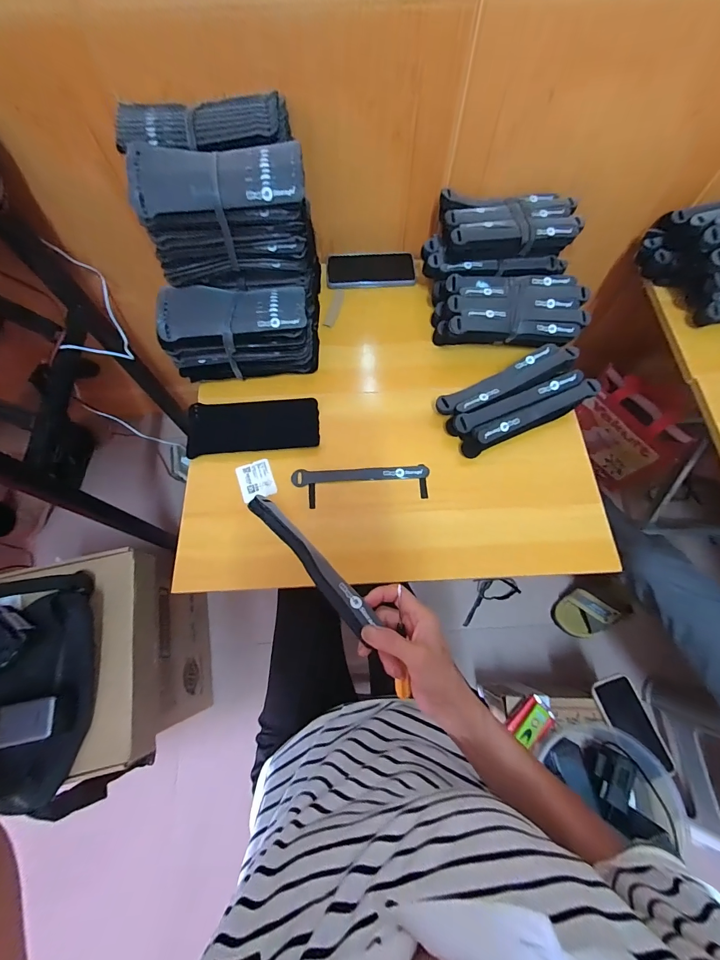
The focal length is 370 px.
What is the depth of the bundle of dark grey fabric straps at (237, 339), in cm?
55.4
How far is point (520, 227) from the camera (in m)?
0.57
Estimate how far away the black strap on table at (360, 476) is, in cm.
53.3
